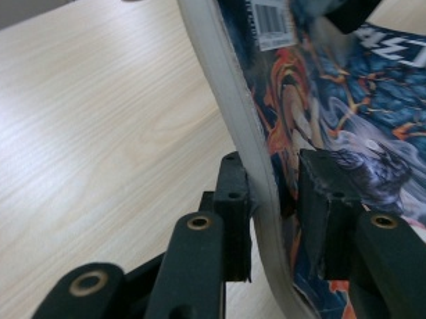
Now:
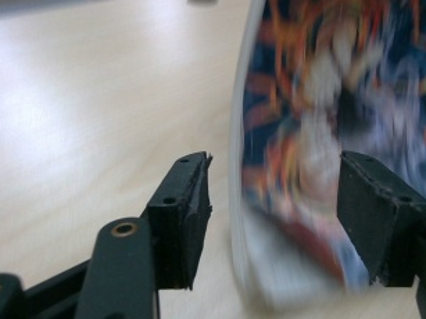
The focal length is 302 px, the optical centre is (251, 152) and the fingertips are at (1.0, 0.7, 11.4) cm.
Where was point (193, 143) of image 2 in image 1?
[135, 155]
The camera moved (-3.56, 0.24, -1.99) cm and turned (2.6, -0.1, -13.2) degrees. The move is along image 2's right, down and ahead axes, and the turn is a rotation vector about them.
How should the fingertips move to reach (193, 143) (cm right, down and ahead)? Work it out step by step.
Match in image 1: (135, 155)
Lens distortion: small
Corrected for the turn = (135, 155) rotated by (-2.6, 0.1, 13.2) degrees = (136, 142)
Disparity in x = 136 - 193 = -57 px
Pixels from centre = 136 - 251 = -115 px
Depth = (focal length × move right - pixels from centre × move ahead) / disparity = (302 × (-3.56) - (-115) × (-1.99)) / (-57) = (-1075.12 - 228.85) / (-57) = -1303.97 / (-57) = 22.9 cm
Right of the camera = (x - centre x) × depth / focal length = (193 - 251) × 22.9 / 302 = -4.4 cm
Down from the camera = (y - centre y) × depth / focal length = (143 - 152) × 22.9 / 302 = -0.7 cm
From the fingertips = (right, down, depth) - fingertips = (-4.4, -0.7, 22.9) - (1.0, 0.7, 11.4) = (-5.4, -1.4, 11.5) cm
Would closing now pinch that exact spot? no
